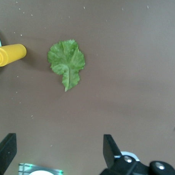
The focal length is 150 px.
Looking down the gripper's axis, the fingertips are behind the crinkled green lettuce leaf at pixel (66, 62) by 33.5 centimeters.
